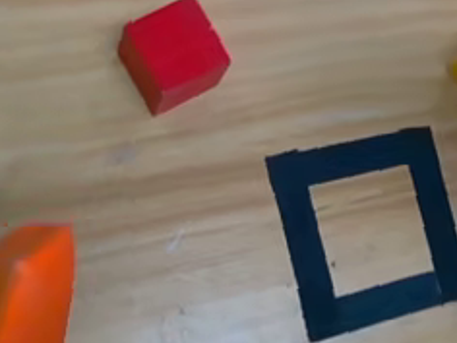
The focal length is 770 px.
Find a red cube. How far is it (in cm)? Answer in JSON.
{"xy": [175, 59], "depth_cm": 37.2}
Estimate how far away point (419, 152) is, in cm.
44.1
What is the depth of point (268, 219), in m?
0.41
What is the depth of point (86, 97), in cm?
39.9
